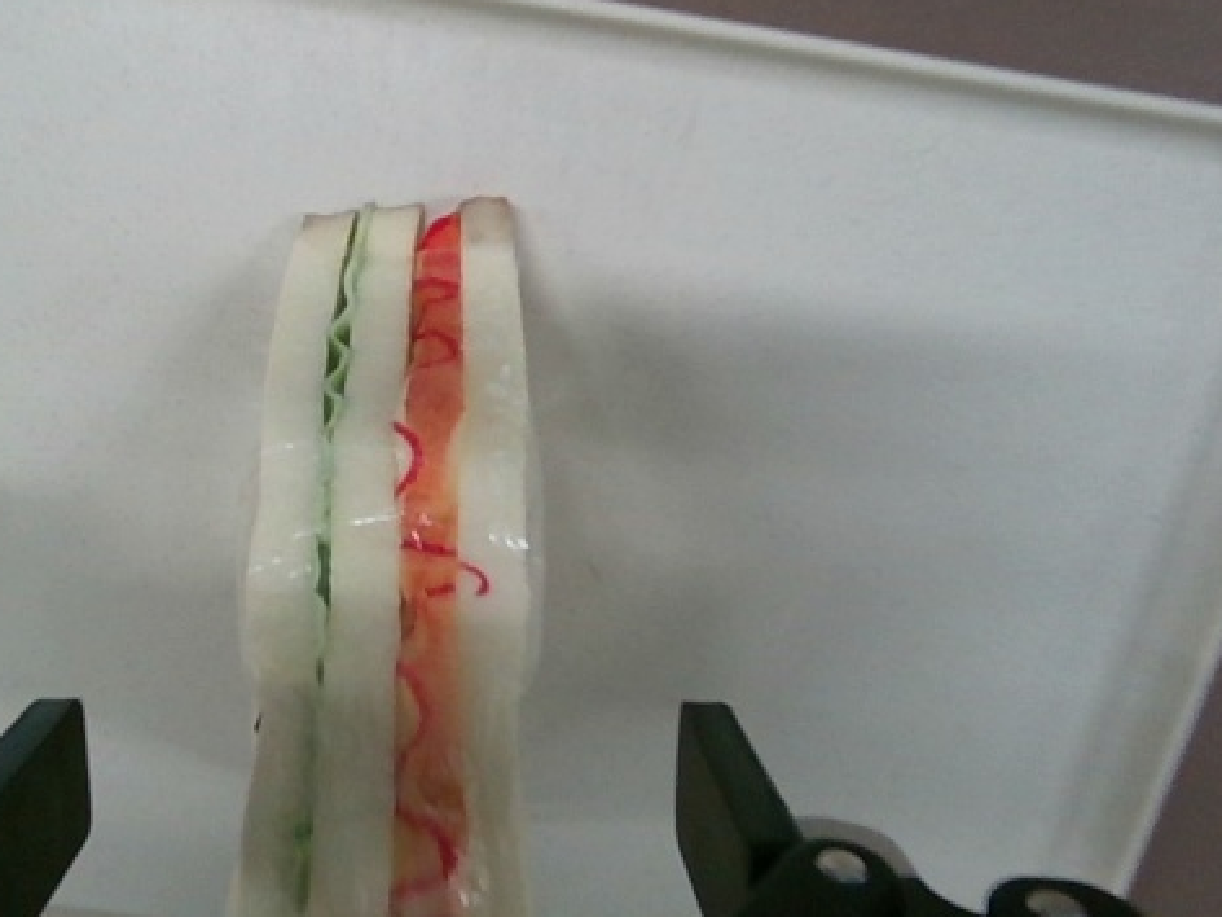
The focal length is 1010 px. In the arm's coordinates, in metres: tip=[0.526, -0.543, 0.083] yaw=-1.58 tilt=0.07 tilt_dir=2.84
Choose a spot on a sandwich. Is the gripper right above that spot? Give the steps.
Sandwich: at (397, 615)
Where the gripper would land: (390, 715)
Gap right in the picture ≈ 0.001 m
Gap up in the picture ≈ 0.014 m
Picture right, in the arm's axes = (cos(yaw), sin(yaw)) = (cos(-1.58), sin(-1.58)) = (-0.009, -1.000)
Picture up, in the arm's axes = (-sin(yaw), cos(yaw)) = (1.000, -0.009)
Move = gap right × picture right + gap up × picture up = 0.001 × (-0.009, -1.000) + 0.014 × (1.000, -0.009) = (0.014, -0.001) m
Target = tip + move = (0.526, -0.543) + (0.014, -0.001) = (0.540, -0.544) m
Length of the move = √(0.014² + (-0.001)²) = 0.014 m
Lined up (within 0.02 m)? 0.014 < 0.02, so yes
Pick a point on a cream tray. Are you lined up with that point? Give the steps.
Cream tray: at (847, 382)
Where the gripper would land: (390, 715)
Gap right in the picture ≈ 0.100 m
Gap up in the picture ≈ 0.037 m
Picture right, in the arm's axes = (cos(yaw), sin(yaw)) = (cos(-1.58), sin(-1.58)) = (-0.009, -1.000)
Picture up, in the arm's axes = (-sin(yaw), cos(yaw)) = (1.000, -0.009)
Move = gap right × picture right + gap up × picture up = 0.100 × (-0.009, -1.000) + 0.037 × (1.000, -0.009) = (0.036, -0.100) m
Target = tip + move = (0.526, -0.543) + (0.036, -0.100) = (0.562, -0.643) m
Length of the move = √(0.036² + (-0.100)²) = 0.106 m
Lined up (within 0.02 m)? 0.106 ≥ 0.02, so no
